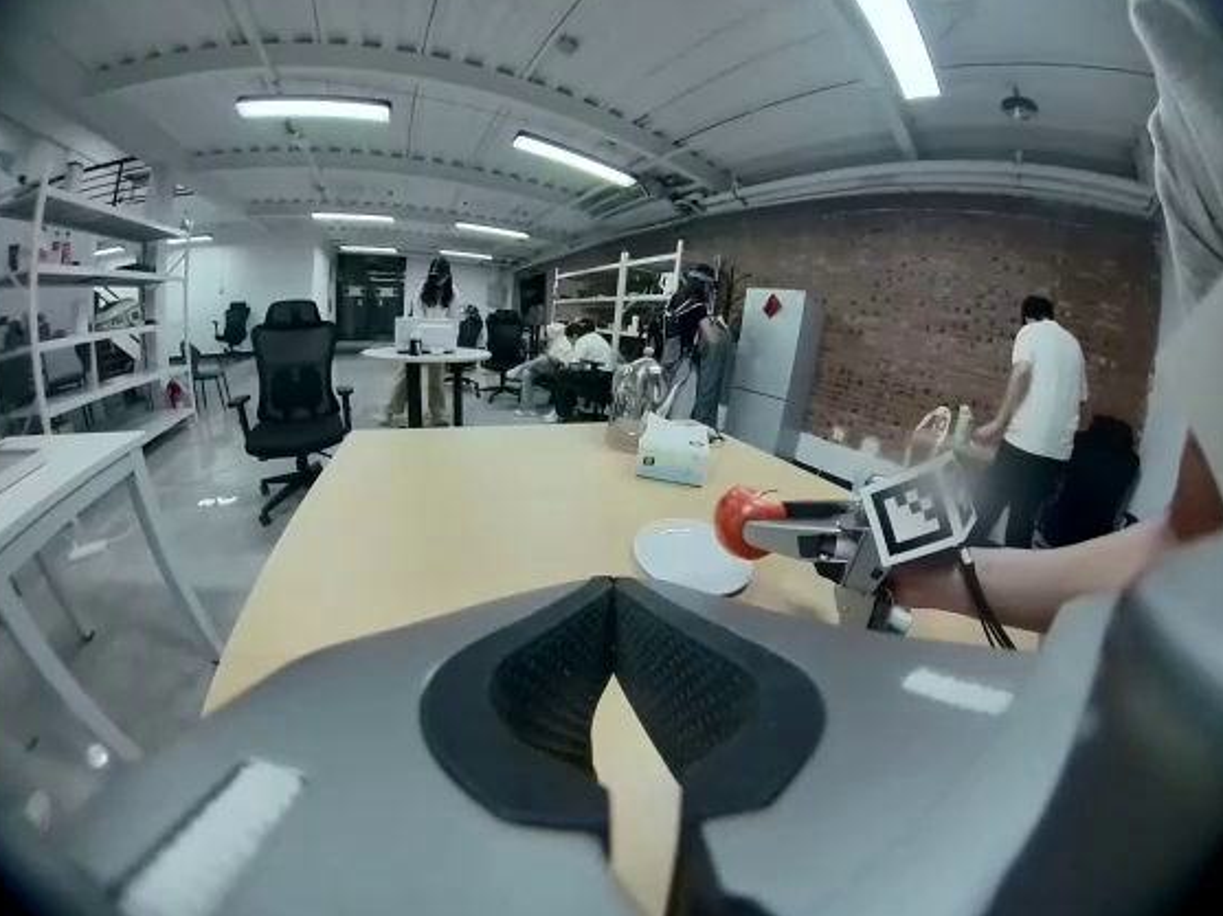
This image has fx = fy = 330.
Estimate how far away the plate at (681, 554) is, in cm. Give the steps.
Actual span: about 15.0 cm
Opposite edges: (634, 538), (751, 569)
Span in the image = sqrt((751 - 634)^2 + (569 - 538)^2) = 121 px
Distance from the camera = focal length * actual span / span in the image = 330 * 15.0 / 121 = 40.9 cm
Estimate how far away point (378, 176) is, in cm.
294.9
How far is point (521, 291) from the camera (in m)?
4.764
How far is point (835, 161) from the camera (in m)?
2.066
